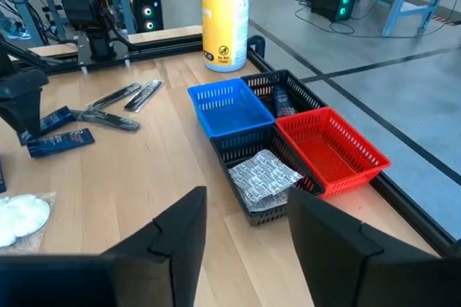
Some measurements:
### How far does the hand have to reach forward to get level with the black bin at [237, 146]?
34.0 cm in the pointing direction.

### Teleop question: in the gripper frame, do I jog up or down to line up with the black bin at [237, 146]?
Move down.

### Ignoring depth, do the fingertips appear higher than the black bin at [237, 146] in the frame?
No.

